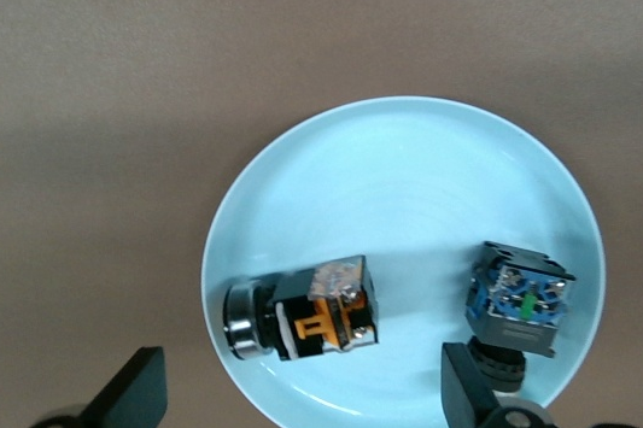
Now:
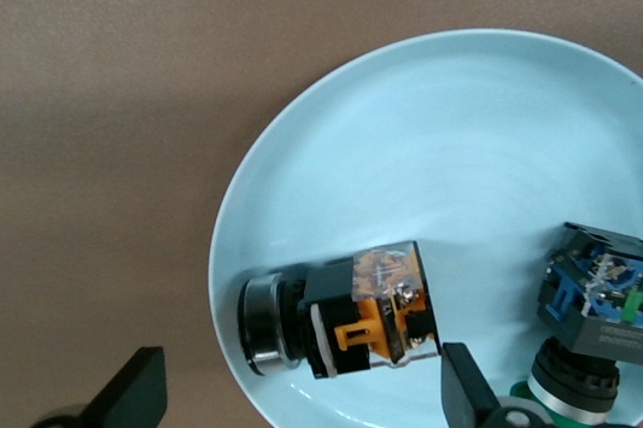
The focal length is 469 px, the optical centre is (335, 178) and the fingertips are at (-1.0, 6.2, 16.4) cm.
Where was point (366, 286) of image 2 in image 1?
[320, 289]
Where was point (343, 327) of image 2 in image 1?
[301, 320]
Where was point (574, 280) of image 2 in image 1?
[485, 286]
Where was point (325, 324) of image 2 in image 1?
[288, 318]
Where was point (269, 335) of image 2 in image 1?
[246, 327]
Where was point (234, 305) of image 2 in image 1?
[220, 304]
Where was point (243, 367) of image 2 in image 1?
[227, 353]
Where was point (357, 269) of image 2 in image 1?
[316, 276]
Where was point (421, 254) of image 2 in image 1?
[368, 266]
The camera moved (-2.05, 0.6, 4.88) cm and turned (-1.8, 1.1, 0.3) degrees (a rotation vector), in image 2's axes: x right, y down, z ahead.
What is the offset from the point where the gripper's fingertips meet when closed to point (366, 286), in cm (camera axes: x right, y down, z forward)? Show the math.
Match in image 1: (320, 289)
Lens distortion: small
With the camera's turn undone = (320, 289) rotated by (1.8, -1.1, -0.3) degrees = (312, 274)
Disparity in x = 312 - 366 = -54 px
Pixels from centre = 312 - 335 = -23 px
Depth = (focal length * move right - pixels from centre * move ahead) / disparity = (469 * (-2.05) - (-23) * 4.88) / (-54) = (-961.45 - (-112.24)) / (-54) = -849.21 / (-54) = 15.7 cm
Right of the camera = (x - centre x) * depth / focal length = (366 - 335) * 15.7 / 469 = 1.0 cm
Down from the camera = (y - centre y) * depth / focal length = (286 - 178) * 15.7 / 469 = 3.6 cm
From the fingertips = (right, down, depth) - fingertips = (1.0, 3.6, 15.7) - (-1.0, 6.2, 16.4) = (2.0, -2.6, -0.7) cm
Is that point where the fingertips would close? no
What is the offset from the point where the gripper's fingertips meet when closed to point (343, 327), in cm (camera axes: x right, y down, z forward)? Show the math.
Match in image 1: (301, 320)
Lens distortion: small
With the camera's turn undone = (301, 320) rotated by (1.8, -1.1, -0.3) degrees = (293, 304)
Disparity in x = 293 - 343 = -50 px
Pixels from centre = 293 - 335 = -42 px
Depth = (focal length * move right - pixels from centre * move ahead) / disparity = (469 * (-2.05) - (-42) * 4.88) / (-50) = (-961.45 - (-204.96)) / (-50) = -756.49 / (-50) = 15.1 cm
Right of the camera = (x - centre x) * depth / focal length = (343 - 335) * 15.1 / 469 = 0.3 cm
Down from the camera = (y - centre y) * depth / focal length = (327 - 178) * 15.1 / 469 = 4.8 cm
From the fingertips = (right, down, depth) - fingertips = (0.3, 4.8, 15.1) - (-1.0, 6.2, 16.4) = (1.3, -1.4, -1.3) cm
Is that point where the fingertips would close? maybe
